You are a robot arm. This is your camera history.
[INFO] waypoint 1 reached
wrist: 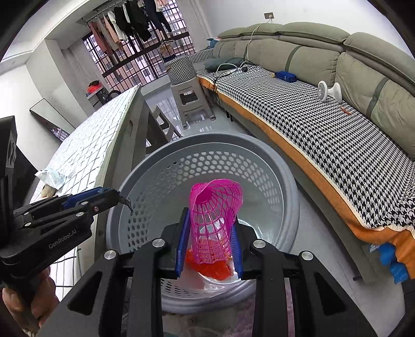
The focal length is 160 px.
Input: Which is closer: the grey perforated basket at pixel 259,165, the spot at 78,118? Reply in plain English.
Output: It's the grey perforated basket at pixel 259,165.
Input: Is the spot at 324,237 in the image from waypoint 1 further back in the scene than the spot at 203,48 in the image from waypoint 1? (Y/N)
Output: N.
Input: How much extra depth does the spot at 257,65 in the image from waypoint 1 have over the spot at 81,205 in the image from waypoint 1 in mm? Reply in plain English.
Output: The spot at 257,65 in the image from waypoint 1 is 1148 millimeters farther back.
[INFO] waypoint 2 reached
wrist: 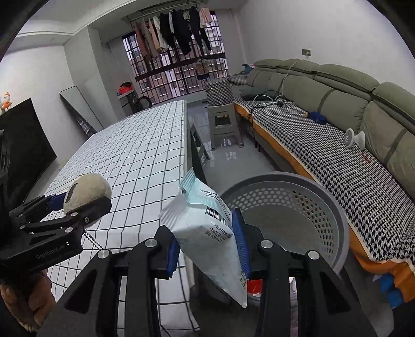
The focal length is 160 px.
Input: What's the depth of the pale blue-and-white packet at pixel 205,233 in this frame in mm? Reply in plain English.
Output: Maybe 94 millimeters.
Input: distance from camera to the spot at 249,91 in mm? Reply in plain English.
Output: The spot at 249,91 sits about 1606 millimeters away.
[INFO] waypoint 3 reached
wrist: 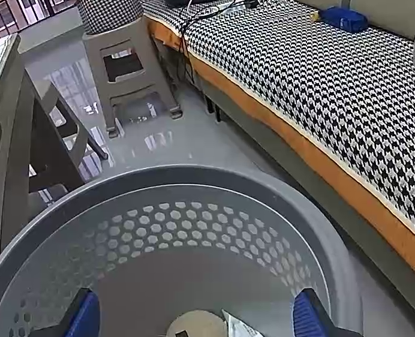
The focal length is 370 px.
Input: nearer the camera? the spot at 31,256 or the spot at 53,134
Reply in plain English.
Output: The spot at 31,256 sits closer.
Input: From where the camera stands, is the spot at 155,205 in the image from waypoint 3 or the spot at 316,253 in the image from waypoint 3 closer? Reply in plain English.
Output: Closer: the spot at 316,253 in the image from waypoint 3
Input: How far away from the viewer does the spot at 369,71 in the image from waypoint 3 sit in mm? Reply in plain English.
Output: It's 864 millimeters away.
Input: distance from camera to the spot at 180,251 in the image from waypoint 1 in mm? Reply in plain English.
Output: Roughly 74 millimeters.
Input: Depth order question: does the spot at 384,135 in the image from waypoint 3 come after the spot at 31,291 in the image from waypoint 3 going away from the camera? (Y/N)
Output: Y.
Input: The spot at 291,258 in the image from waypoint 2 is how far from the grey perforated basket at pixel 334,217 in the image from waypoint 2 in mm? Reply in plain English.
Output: Close to 239 millimeters.
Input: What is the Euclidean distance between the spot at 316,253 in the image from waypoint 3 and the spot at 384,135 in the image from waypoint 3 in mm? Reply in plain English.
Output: approx 535 millimeters
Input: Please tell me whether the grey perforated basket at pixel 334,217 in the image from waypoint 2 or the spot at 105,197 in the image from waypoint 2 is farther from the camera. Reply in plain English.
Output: The more distant is the grey perforated basket at pixel 334,217 in the image from waypoint 2.
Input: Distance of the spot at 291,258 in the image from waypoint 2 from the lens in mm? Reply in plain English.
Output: The camera is 68 millimeters from the spot at 291,258 in the image from waypoint 2.
